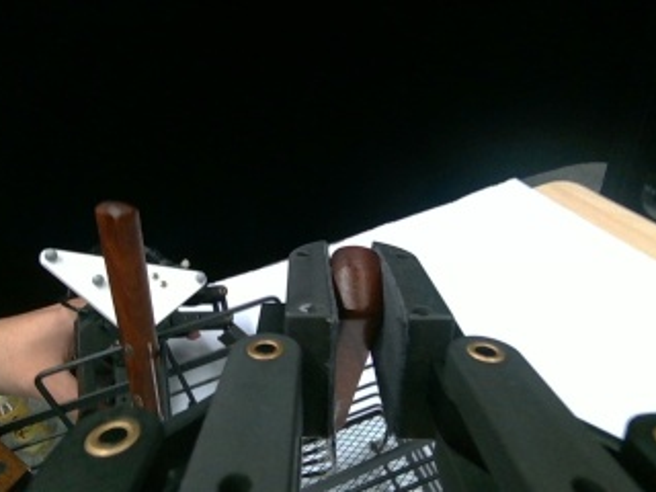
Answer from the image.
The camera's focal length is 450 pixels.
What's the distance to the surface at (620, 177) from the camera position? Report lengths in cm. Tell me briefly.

The surface at (620, 177) is at a depth of 135.6 centimetres.

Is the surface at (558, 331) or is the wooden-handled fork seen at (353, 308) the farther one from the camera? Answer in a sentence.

Of the two, the surface at (558, 331) and the wooden-handled fork seen at (353, 308), the farther is the surface at (558, 331).

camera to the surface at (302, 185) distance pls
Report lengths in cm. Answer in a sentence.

From the viewpoint of this photo, the surface at (302, 185) is 98.8 centimetres away.

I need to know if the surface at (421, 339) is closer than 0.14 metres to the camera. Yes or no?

Yes

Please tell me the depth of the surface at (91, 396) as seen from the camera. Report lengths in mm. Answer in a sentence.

Looking through the camera, the surface at (91, 396) is about 248 millimetres away.

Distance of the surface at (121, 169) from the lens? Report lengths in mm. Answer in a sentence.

The estimated depth of the surface at (121, 169) from the camera is 814 millimetres.

